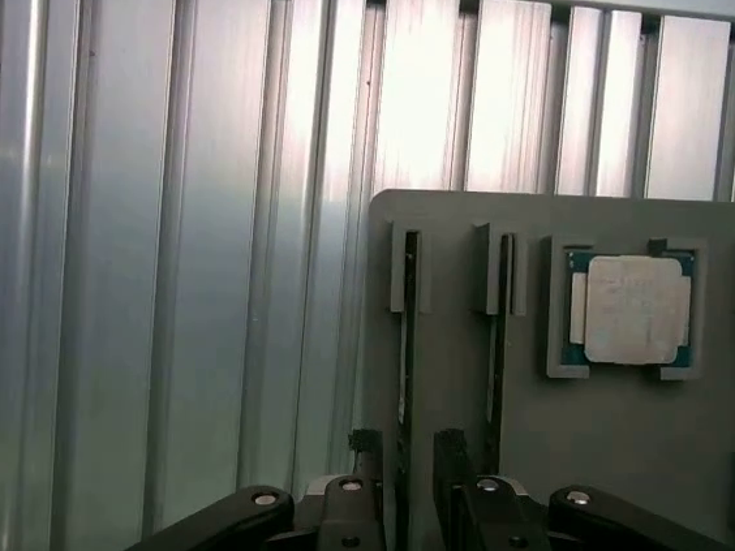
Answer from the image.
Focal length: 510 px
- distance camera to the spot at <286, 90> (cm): 22.3
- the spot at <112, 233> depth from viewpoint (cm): 22.1
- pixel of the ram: <408, 326>
